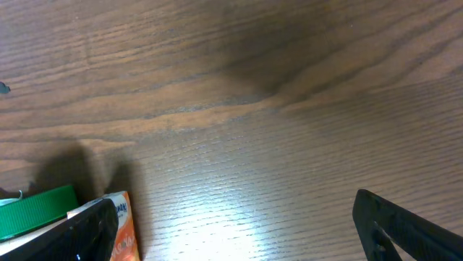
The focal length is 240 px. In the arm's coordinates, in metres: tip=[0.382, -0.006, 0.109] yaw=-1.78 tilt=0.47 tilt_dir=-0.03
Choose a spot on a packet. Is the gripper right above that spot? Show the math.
Packet: pixel (127, 242)
Spot straight below the gripper: (241, 172)
Offset right in the image ≈ -0.100 m
Offset up in the image ≈ -0.062 m
Image right, in the arm's axes = (cos(yaw), sin(yaw)) = (cos(-1.78), sin(-1.78)) = (-0.208, -0.978)
Image up, in the arm's axes = (-sin(yaw), cos(yaw)) = (0.978, -0.208)
Move = offset right * image right + offset up * image up = -0.100 * (-0.208, -0.978) + (-0.062) * (0.978, -0.208) = (-0.040, 0.111) m
New position = tip + move = (0.382, -0.006) + (-0.040, 0.111) = (0.342, 0.105) m
Distance to move = sqrt((-0.040)^2 + 0.111^2) = 0.118 m
Lined up (within 0.02 m)? 0.118 >= 0.02, so no
